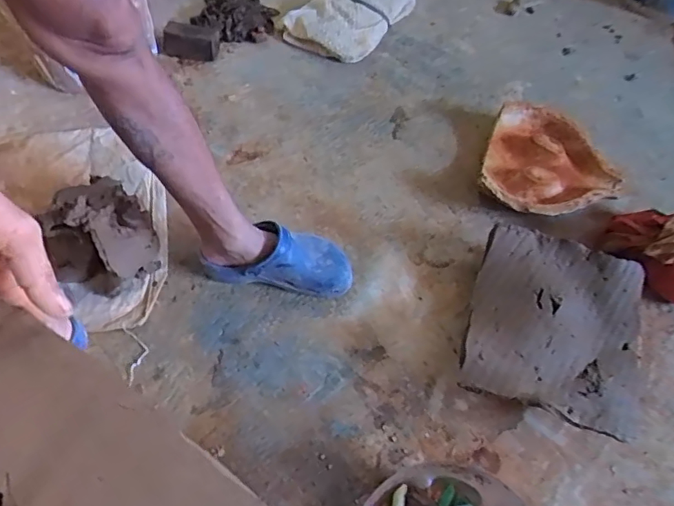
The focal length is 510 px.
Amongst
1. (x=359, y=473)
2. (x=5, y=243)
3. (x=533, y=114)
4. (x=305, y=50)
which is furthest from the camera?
(x=305, y=50)

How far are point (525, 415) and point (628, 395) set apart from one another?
0.469ft

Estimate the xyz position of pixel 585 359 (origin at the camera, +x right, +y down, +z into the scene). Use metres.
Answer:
(0.354, 0.152, 0.725)

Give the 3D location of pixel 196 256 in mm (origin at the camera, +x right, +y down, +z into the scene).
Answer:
(-253, 6, 912)

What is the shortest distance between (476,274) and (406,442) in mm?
306

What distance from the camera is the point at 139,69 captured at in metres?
0.59

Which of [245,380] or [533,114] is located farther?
[533,114]

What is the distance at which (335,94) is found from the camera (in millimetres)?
1109

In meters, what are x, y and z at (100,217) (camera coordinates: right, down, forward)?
(-0.379, -0.057, 0.815)

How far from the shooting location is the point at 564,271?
32.88 inches

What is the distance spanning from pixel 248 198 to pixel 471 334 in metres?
0.47

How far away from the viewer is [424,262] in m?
0.91

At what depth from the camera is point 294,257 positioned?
831mm

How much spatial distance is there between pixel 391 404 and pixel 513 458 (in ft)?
0.63

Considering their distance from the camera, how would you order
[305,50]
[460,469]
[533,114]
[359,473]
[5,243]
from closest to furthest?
[5,243] → [460,469] → [359,473] → [533,114] → [305,50]

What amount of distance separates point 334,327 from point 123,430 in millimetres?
539

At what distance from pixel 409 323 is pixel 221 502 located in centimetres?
58.5

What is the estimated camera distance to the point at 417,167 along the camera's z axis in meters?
1.03

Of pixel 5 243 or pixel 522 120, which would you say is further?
pixel 522 120

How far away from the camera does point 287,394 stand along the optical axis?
78.4cm

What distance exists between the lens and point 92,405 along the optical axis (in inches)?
13.03

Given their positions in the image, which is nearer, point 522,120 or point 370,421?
point 370,421

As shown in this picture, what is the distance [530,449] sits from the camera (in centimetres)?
74.2
